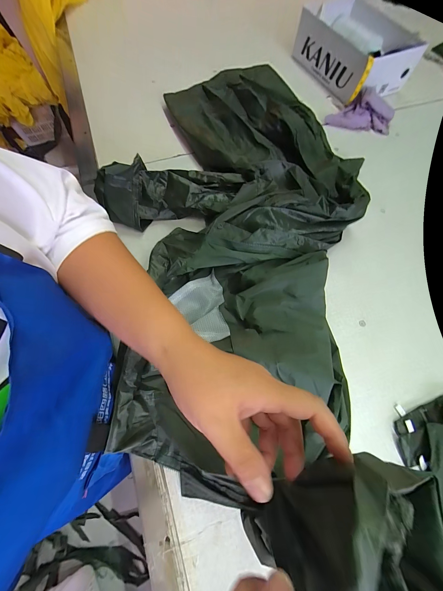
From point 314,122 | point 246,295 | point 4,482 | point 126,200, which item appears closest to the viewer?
point 4,482

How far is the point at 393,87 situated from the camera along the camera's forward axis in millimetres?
851

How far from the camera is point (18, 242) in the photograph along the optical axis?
0.179 metres

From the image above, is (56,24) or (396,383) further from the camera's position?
(56,24)

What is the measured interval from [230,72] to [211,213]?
2.454ft

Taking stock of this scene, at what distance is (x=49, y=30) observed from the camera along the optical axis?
786 millimetres

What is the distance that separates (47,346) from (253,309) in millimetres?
309

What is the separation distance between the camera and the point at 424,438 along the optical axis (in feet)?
1.305

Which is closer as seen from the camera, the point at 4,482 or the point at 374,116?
the point at 4,482

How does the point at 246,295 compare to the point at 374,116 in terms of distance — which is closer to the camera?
the point at 246,295

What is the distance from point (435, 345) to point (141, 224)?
2.338 feet

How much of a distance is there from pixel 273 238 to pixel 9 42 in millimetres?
2114

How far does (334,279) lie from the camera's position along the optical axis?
0.516 metres

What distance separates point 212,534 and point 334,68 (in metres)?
1.373

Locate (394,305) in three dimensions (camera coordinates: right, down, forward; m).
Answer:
(0.397, 0.022, 0.517)

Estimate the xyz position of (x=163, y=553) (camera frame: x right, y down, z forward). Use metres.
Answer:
(-0.087, 0.384, 0.336)

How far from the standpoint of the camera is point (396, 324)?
49.5 cm

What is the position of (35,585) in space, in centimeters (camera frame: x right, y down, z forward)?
(-75.4, 117.5, 91.5)

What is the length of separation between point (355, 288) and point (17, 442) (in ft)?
1.927

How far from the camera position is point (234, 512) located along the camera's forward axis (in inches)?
13.93

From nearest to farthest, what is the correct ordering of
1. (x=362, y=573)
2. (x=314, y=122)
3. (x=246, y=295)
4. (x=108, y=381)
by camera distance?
(x=362, y=573), (x=108, y=381), (x=246, y=295), (x=314, y=122)

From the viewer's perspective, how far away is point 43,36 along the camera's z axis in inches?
31.77

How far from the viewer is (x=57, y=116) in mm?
1528
